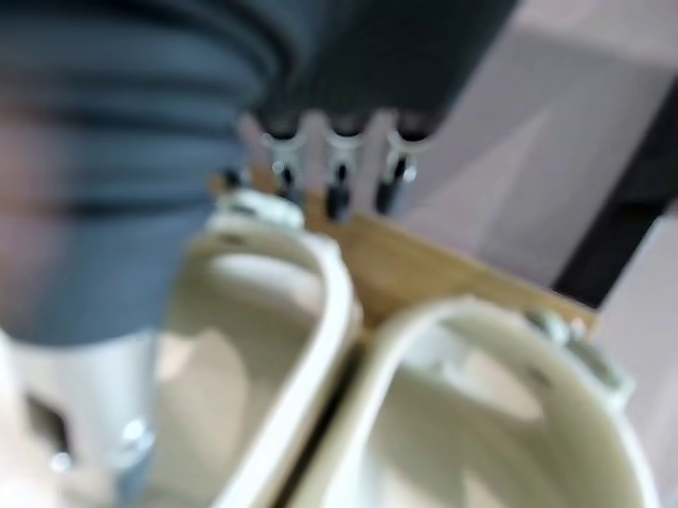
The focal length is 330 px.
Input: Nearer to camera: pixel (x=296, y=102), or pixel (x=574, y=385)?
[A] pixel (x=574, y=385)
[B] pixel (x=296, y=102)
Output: B
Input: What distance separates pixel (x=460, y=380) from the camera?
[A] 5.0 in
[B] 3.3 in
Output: A
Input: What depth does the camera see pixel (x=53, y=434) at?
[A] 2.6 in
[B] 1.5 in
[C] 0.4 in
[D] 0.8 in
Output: A
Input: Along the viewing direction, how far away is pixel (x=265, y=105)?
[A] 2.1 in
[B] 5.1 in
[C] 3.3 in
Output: C
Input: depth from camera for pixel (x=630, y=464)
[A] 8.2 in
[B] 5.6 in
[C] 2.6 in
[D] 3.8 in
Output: D
